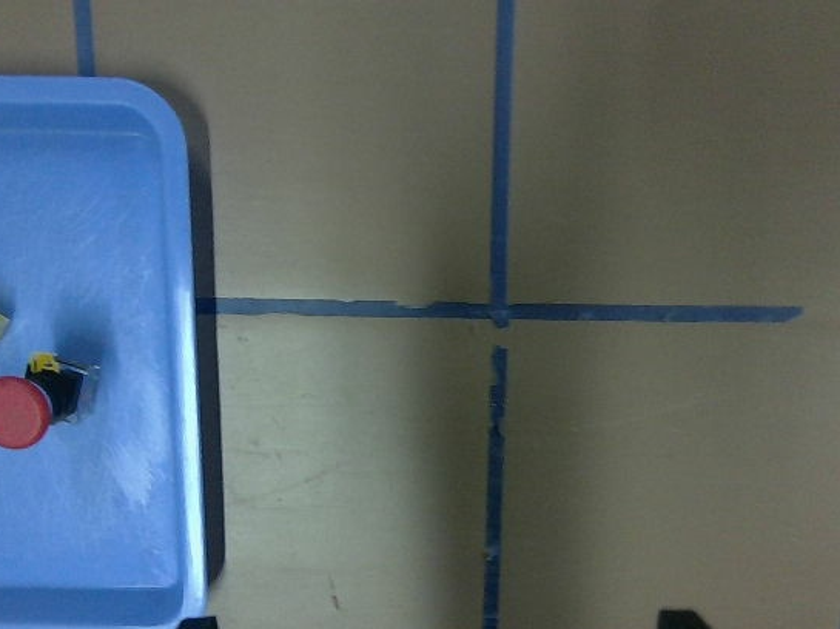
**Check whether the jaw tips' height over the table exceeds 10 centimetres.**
yes

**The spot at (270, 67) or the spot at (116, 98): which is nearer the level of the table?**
the spot at (270, 67)

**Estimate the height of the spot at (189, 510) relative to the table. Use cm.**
2.8 centimetres

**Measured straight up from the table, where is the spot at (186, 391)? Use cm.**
2.7 centimetres

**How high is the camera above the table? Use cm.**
43.4 centimetres

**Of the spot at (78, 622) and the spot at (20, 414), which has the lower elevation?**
the spot at (78, 622)

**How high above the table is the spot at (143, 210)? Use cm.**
0.0 centimetres

